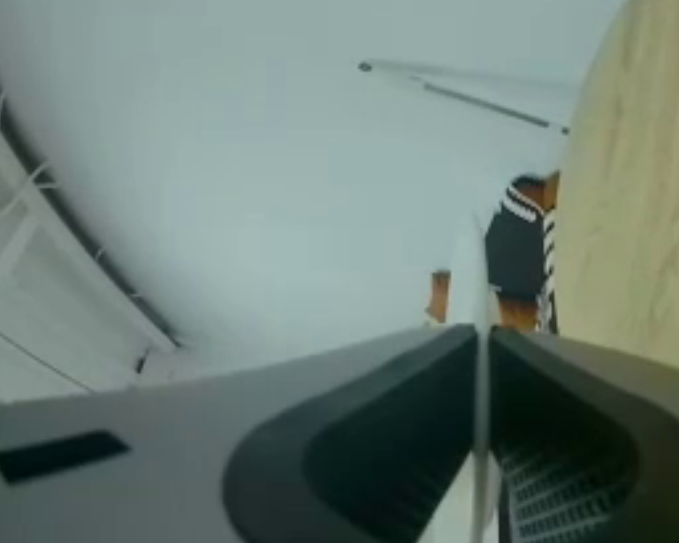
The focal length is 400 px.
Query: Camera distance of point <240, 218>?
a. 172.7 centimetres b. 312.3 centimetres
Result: a
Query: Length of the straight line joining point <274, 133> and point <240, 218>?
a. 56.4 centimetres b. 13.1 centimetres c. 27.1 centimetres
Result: a
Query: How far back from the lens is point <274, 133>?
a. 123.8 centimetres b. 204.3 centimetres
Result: a
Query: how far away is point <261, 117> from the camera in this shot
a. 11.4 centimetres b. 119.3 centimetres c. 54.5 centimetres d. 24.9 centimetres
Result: b
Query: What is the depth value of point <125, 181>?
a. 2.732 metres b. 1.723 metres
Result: b
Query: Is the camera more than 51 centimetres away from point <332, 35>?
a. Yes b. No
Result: a
